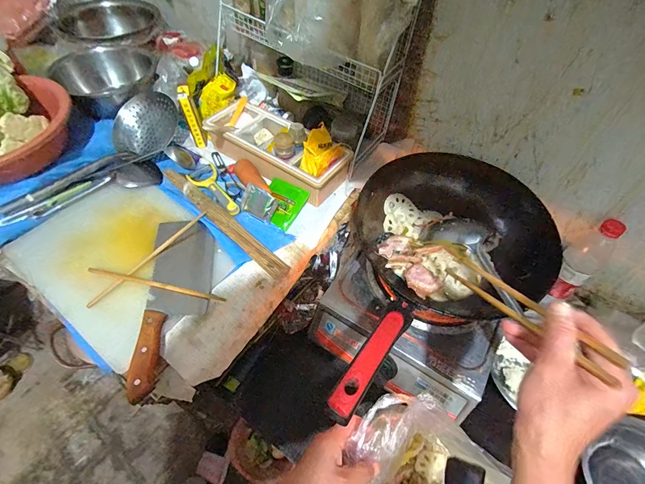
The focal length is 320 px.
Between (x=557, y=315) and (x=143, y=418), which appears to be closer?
(x=557, y=315)

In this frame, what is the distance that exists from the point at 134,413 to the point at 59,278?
2.874 feet

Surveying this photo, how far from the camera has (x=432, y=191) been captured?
619 millimetres

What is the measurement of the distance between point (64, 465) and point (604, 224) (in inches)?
67.63

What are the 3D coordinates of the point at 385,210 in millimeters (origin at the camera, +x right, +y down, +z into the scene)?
(119, -59, 599)

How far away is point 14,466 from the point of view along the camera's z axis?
116.2 cm

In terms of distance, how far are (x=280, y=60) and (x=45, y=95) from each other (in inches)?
18.94

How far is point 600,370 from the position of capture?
235 mm

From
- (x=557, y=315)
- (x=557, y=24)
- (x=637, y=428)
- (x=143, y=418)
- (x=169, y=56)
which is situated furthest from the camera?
(x=143, y=418)

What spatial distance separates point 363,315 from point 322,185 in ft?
0.800

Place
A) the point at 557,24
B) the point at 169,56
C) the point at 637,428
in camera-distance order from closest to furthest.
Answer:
the point at 557,24 < the point at 637,428 < the point at 169,56

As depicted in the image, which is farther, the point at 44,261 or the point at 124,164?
the point at 124,164

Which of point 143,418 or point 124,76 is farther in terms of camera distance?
point 143,418

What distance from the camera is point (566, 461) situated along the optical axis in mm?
228

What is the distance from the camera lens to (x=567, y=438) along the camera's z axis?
0.231 meters

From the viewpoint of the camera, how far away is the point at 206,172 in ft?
2.180

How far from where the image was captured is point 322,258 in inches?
29.58

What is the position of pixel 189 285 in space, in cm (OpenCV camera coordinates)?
(-21.8, 7.1, 52.2)

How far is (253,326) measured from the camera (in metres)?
0.529

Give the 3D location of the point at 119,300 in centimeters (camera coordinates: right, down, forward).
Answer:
(-32.7, 9.5, 51.2)

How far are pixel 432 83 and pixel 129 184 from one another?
0.625m

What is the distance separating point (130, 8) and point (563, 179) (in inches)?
44.14

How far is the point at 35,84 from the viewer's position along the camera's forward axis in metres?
0.618
